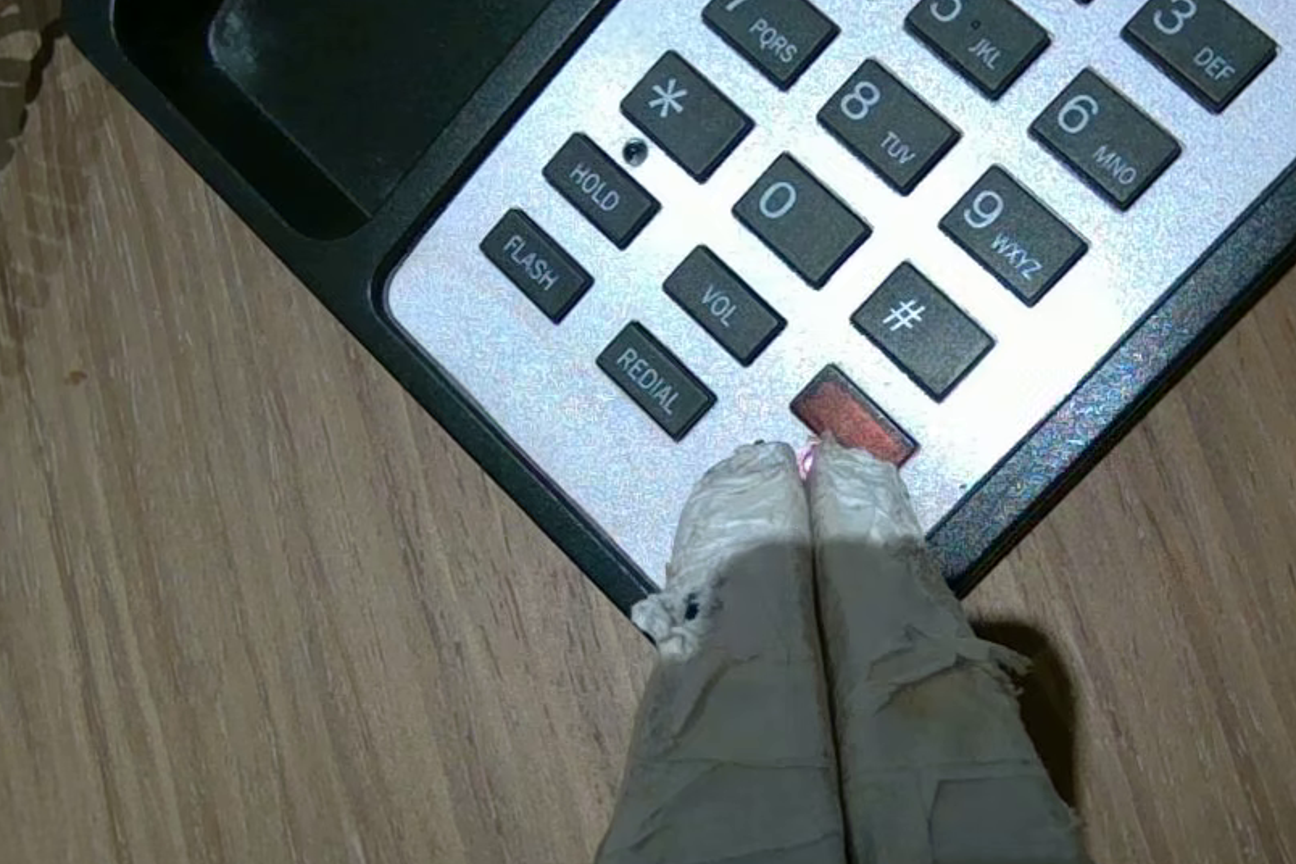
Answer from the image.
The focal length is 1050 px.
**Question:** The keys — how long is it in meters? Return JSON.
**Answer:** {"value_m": 0.015}

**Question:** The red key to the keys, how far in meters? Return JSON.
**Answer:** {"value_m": 0.033}

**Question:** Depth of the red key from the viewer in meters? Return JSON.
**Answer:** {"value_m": 0.125}

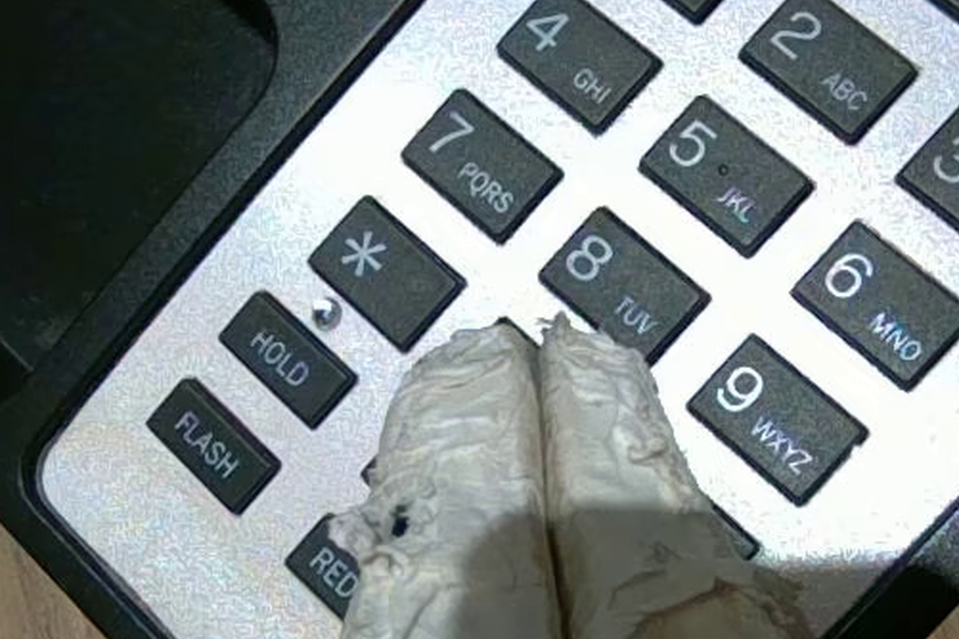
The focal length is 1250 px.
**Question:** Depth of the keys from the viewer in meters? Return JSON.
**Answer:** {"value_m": 0.123}

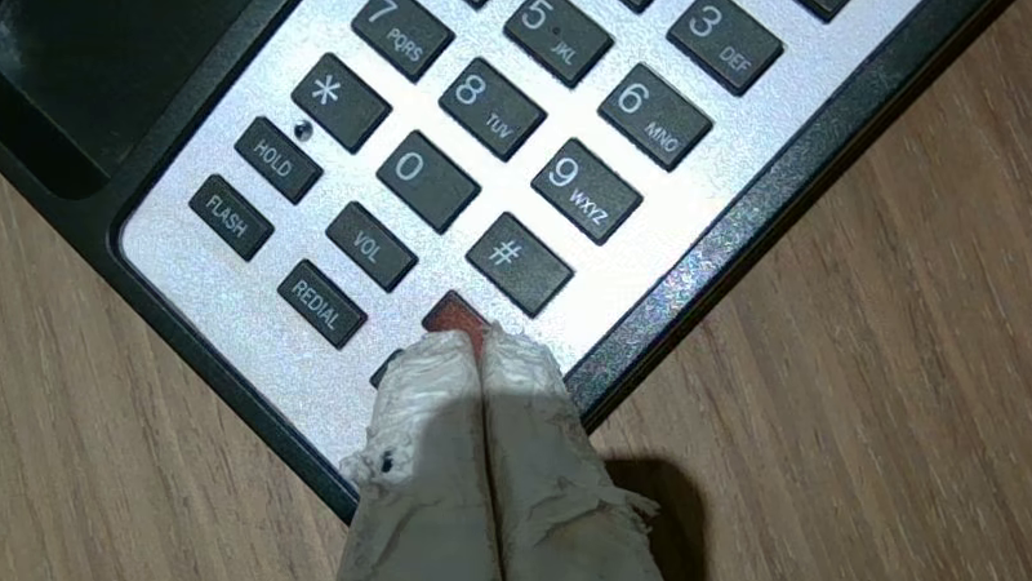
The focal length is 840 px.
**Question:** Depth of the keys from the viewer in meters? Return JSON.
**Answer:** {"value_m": 0.132}

